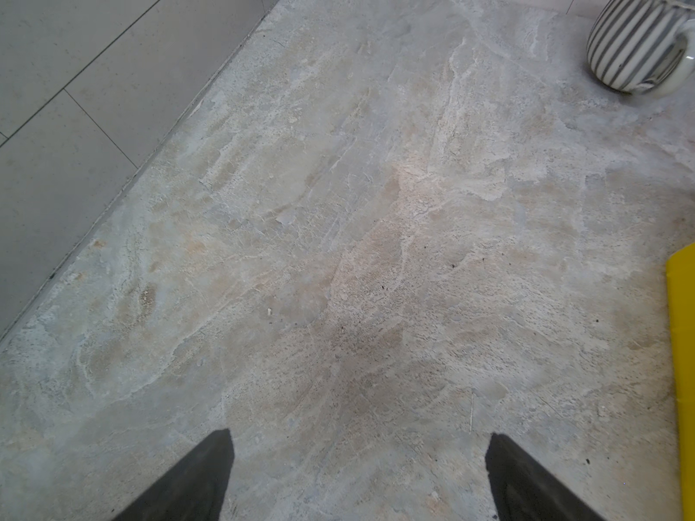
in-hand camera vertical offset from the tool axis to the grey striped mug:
6 inches up
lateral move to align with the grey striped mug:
10 inches to the right
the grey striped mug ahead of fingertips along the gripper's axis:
10 inches
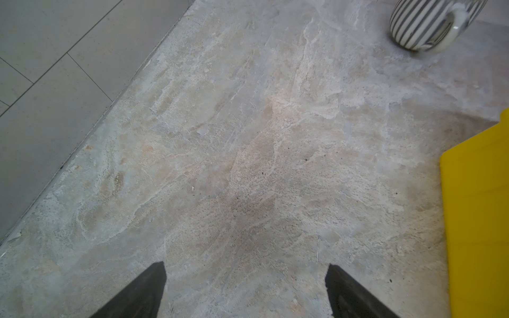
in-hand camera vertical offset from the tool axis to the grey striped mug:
6 inches up
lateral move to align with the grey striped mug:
10 inches to the right
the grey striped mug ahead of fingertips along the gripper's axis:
10 inches
